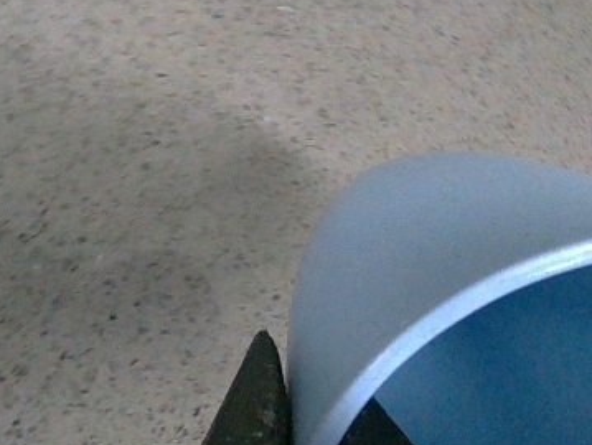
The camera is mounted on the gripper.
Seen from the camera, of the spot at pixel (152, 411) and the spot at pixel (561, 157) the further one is the spot at pixel (561, 157).
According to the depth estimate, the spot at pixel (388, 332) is 72 mm from the camera.
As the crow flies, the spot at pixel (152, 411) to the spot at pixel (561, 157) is 253 mm.
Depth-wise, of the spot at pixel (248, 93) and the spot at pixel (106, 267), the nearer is the spot at pixel (106, 267).
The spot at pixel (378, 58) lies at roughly 297 mm from the camera.
